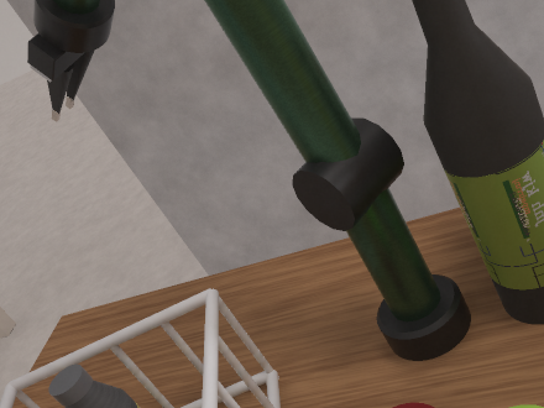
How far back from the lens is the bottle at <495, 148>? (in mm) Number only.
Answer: 470
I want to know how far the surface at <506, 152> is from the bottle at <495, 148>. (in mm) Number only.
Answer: 8
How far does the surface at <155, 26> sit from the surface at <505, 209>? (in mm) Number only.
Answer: 680
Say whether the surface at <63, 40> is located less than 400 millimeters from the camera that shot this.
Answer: nope
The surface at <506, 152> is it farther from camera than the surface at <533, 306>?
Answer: nope
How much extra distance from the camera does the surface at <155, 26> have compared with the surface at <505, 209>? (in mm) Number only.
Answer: 544
